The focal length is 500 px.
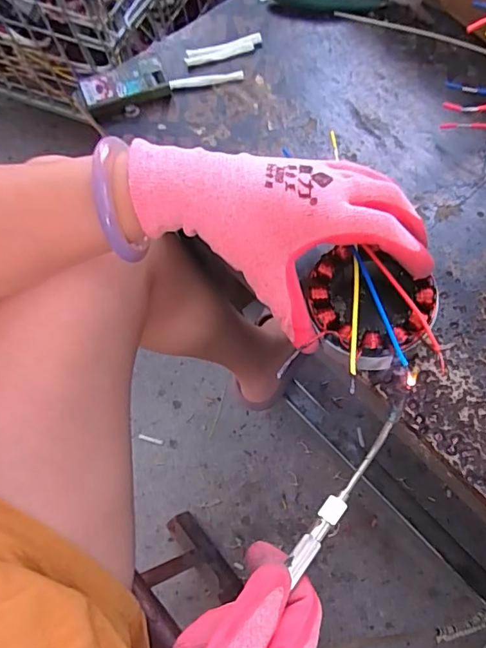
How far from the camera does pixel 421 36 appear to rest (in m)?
0.463

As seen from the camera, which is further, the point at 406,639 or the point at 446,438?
the point at 406,639

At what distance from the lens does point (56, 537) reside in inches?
15.21

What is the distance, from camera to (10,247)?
320 millimetres

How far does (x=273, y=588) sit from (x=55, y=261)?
228 mm

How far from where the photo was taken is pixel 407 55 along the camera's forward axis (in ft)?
1.501

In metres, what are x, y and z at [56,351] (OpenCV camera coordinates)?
(-0.119, 0.025, 0.378)

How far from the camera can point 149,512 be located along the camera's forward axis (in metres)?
0.861

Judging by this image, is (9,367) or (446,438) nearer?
(446,438)

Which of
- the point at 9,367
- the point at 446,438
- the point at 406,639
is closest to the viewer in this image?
the point at 446,438

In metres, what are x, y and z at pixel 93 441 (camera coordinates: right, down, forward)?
(-0.106, 0.096, 0.405)

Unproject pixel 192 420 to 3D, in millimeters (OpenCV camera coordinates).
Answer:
(-77, 189, 931)

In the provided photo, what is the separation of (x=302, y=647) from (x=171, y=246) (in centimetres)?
31.8

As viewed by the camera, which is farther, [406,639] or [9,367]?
[406,639]

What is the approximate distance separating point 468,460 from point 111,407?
0.892 ft

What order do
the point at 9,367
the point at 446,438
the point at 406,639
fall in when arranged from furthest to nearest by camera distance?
the point at 406,639 → the point at 9,367 → the point at 446,438

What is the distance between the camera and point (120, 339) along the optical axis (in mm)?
405

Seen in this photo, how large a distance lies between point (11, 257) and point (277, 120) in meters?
0.237

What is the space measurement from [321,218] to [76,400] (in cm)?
22.5

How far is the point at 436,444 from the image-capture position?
0.303m

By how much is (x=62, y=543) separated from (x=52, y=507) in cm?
2.8

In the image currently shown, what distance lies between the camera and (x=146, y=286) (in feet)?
1.358

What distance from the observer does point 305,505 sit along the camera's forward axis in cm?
81.9
